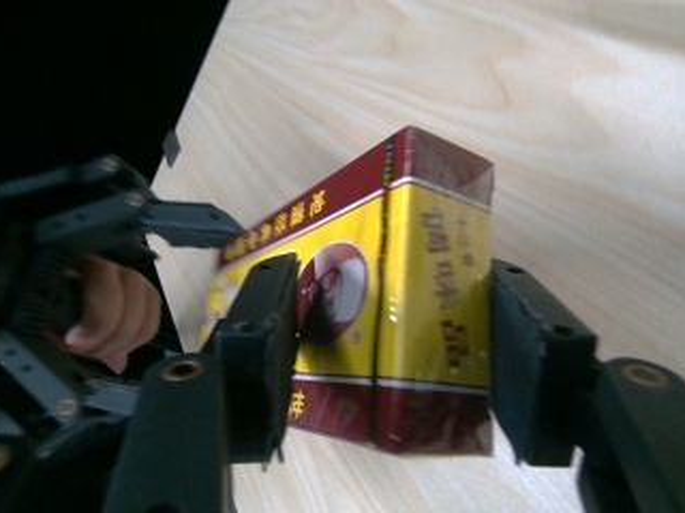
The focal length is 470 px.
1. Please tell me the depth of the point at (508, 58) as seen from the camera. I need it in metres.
0.177 m
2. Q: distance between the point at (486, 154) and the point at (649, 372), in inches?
4.9 in
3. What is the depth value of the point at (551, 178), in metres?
0.154 m
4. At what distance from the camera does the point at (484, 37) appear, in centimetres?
18.8 cm
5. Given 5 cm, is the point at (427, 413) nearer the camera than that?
No
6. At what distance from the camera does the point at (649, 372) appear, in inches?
2.6 in
